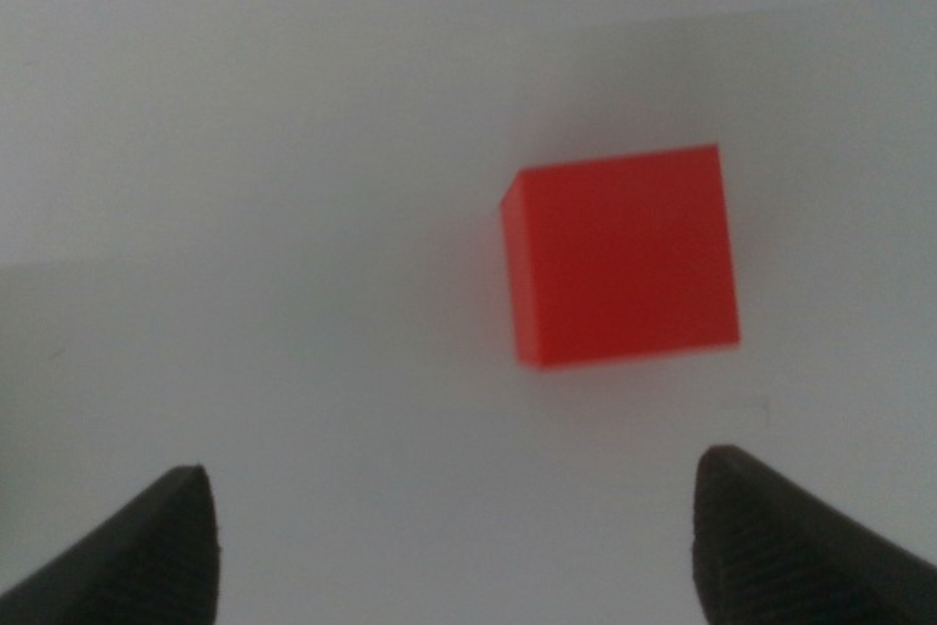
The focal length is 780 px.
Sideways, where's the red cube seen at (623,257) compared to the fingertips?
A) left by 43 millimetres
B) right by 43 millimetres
B) right by 43 millimetres
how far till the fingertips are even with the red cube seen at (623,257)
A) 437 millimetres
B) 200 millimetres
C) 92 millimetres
C) 92 millimetres
